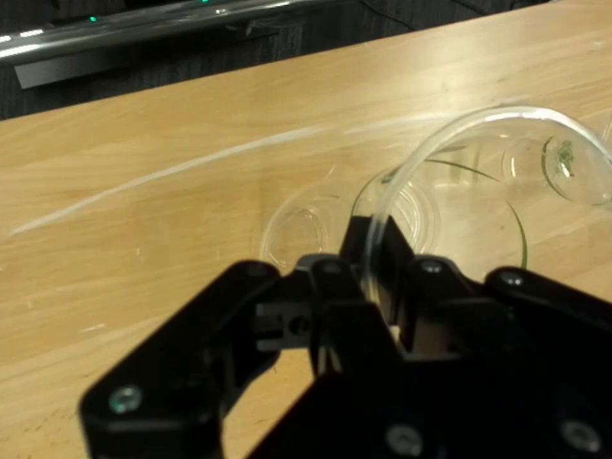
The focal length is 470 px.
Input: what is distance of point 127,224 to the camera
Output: 12.9 inches
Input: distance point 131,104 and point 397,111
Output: 7.9 inches
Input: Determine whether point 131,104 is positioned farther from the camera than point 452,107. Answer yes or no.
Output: No
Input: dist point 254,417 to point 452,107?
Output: 11.5 inches
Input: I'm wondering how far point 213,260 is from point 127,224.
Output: 2.6 inches
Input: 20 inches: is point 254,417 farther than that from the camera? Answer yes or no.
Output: No
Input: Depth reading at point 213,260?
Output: 13.5 inches
